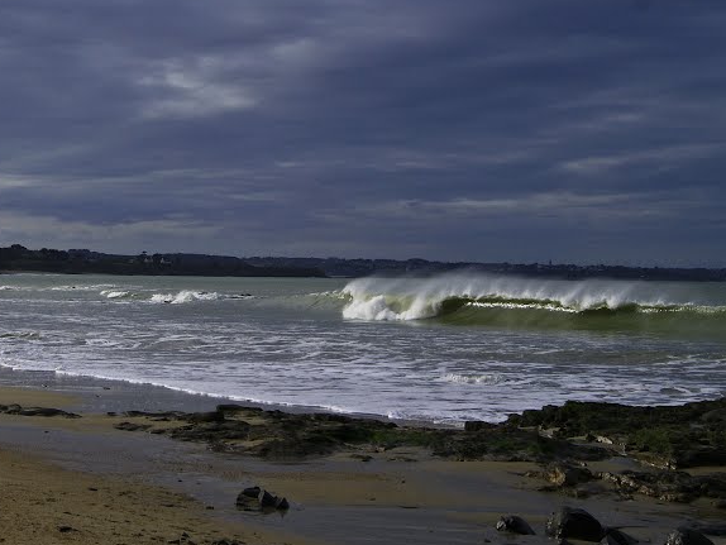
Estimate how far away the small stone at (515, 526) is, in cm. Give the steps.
Edges: (494, 526), (535, 532)
Real span ~ 29.1 cm
Span in pixels = sqrt((535 - 494)**2 + (532 - 526)**2) = 41 px
Focal length ~ 990 px
Distance from the camera = focal length * real span / span in pixels = 990 * 29.1 / 41 = 702.7 cm
